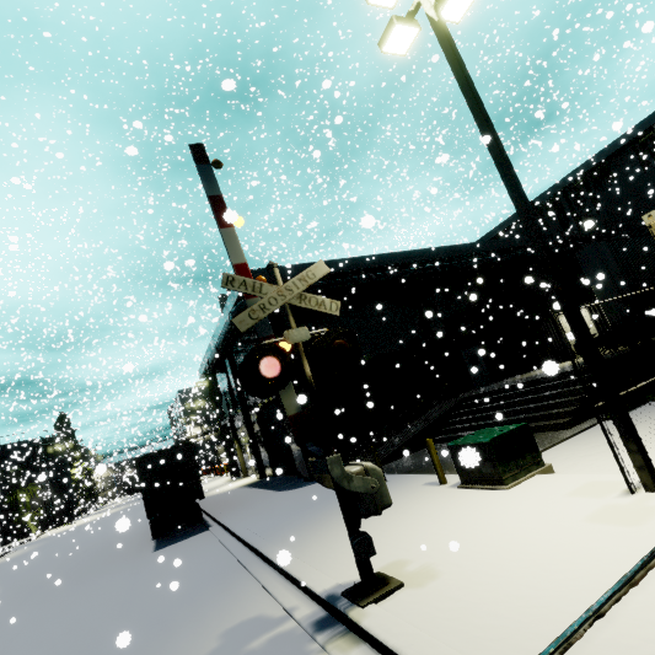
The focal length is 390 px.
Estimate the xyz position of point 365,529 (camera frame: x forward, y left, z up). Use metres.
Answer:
(8.43, -0.82, -4.40)

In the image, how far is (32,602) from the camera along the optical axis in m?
12.8

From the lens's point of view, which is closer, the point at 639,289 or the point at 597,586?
the point at 597,586

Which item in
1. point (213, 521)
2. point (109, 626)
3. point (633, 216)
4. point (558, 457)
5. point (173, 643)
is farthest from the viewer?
point (633, 216)

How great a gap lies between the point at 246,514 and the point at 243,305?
935 centimetres

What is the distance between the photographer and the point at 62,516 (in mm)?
53063

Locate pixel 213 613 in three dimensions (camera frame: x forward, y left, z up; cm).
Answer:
(717, 214, -536)

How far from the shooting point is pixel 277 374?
18.7 feet

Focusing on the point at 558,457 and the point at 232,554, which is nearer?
the point at 558,457

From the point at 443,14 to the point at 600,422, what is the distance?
857 centimetres

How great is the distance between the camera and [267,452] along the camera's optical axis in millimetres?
25352

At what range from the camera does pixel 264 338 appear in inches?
239

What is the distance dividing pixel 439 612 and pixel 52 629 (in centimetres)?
1018

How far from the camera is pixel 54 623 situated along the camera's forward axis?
31.9 feet

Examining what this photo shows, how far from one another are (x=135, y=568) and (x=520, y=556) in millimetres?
13060

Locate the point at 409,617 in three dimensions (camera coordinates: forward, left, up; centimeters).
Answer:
(455, -96, -343)

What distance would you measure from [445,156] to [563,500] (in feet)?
20.0

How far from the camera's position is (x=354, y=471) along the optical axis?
5650mm

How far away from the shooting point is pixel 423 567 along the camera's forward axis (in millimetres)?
5733

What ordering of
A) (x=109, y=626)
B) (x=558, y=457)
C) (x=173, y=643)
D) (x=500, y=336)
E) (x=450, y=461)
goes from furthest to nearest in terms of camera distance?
(x=500, y=336) > (x=450, y=461) > (x=558, y=457) > (x=109, y=626) > (x=173, y=643)

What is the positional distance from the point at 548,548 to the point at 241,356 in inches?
923

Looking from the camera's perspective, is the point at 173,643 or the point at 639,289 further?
the point at 639,289

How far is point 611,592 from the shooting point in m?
3.73
